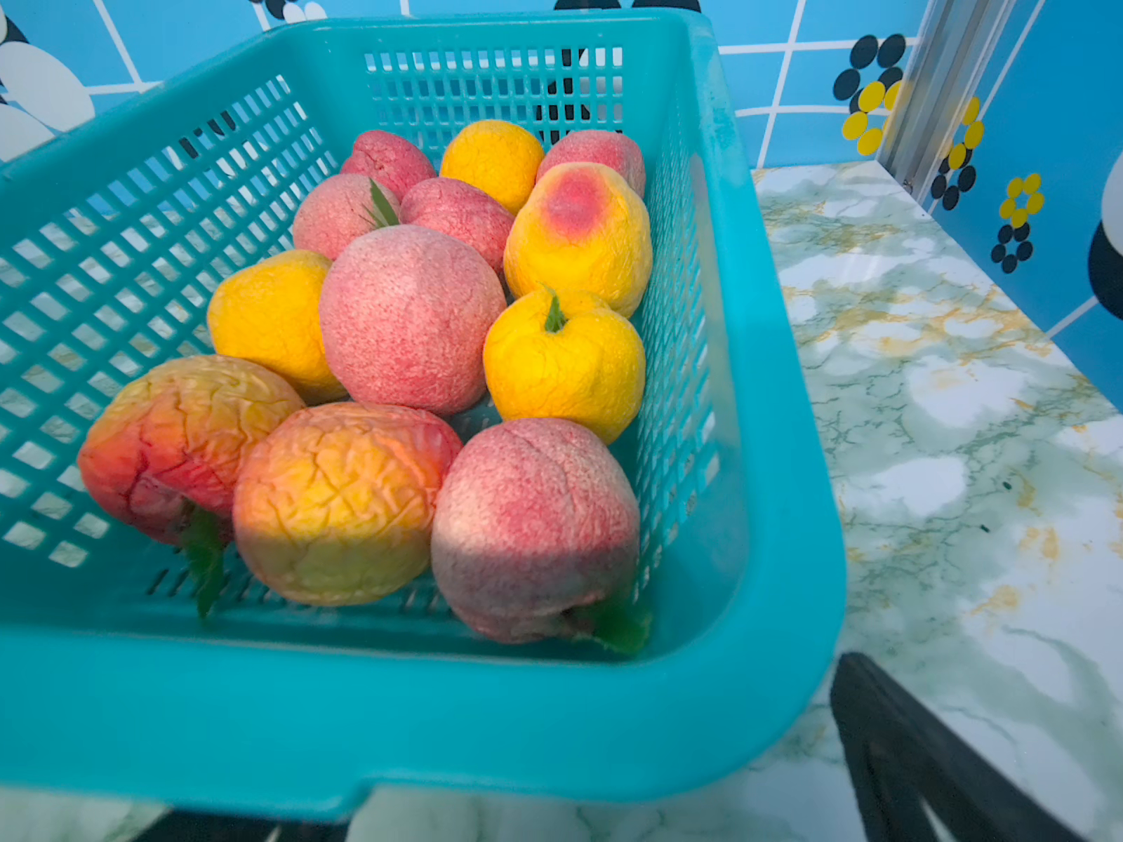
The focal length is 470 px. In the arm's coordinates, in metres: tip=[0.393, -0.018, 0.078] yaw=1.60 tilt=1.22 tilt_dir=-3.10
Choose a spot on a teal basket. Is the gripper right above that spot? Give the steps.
Teal basket: pixel (68, 682)
Where the gripper would land: (599, 749)
Error right in the picture ≈ -0.071 m
Error up in the picture ≈ -0.010 m (measured parallel to the ground, though from here the point appears above the landing spot)
Picture right, in the arm's axes = (cos(yaw), sin(yaw)) = (cos(1.60), sin(1.60)) = (-0.029, 1.000)
Picture up, in the arm's axes = (-sin(yaw), cos(yaw)) = (-1.000, -0.029)
Move = error right × picture right + error up × picture up = -0.071 × (-0.029, 1.000) + (-0.010) × (-1.000, -0.029) = (0.012, -0.071) m
Target = tip + move = (0.393, -0.018) + (0.012, -0.071) = (0.405, -0.089) m
Length of the move = √(0.012² + (-0.071)²) = 0.072 m
Lined up (within 0.02 m)? 0.072 ≥ 0.02, so no
